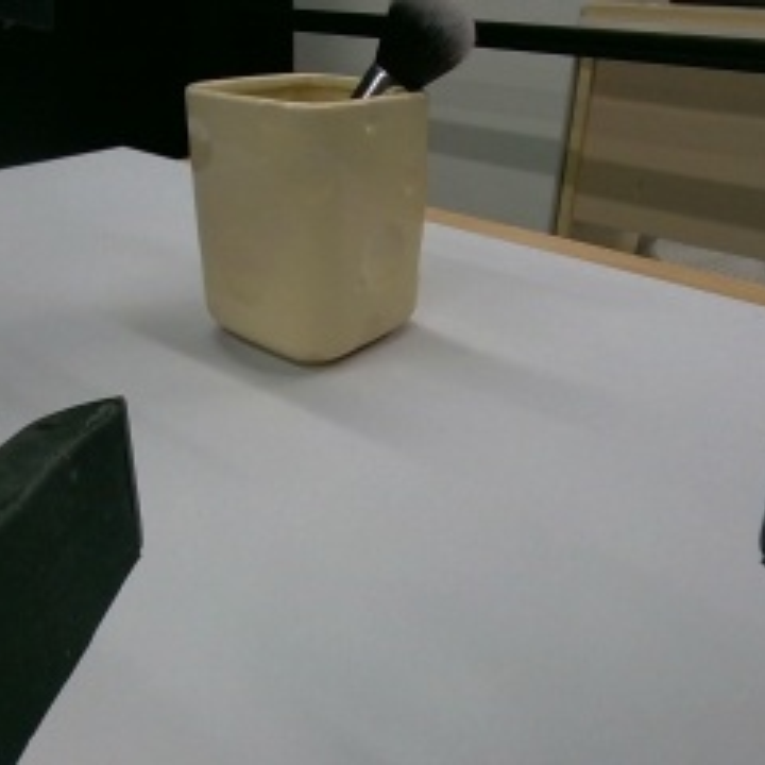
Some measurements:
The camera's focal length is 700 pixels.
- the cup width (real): 4 inches
